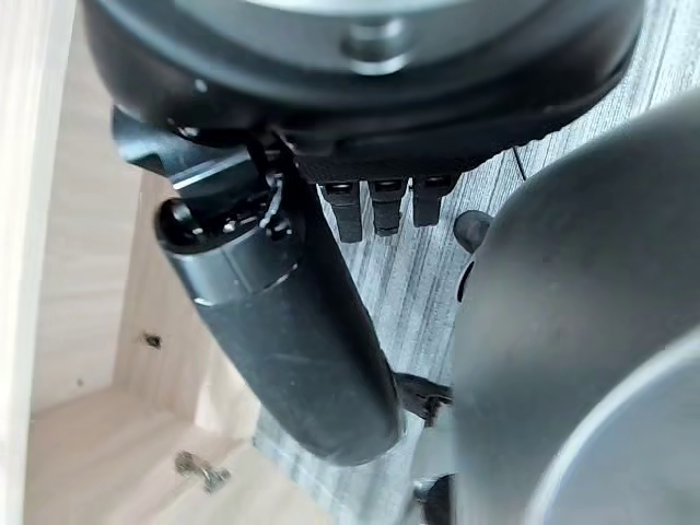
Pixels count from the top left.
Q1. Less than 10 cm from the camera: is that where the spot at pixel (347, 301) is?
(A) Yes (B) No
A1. A

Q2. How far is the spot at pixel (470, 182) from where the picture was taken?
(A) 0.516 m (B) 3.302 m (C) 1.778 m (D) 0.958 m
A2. A

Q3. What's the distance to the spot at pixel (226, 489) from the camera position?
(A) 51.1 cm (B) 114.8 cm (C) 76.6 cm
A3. A

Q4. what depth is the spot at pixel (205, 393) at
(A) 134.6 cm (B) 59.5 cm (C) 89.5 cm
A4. B

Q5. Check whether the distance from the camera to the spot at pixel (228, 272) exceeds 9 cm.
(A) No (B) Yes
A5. A

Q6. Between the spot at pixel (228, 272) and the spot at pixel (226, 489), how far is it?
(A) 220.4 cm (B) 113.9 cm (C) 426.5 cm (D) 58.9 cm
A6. D

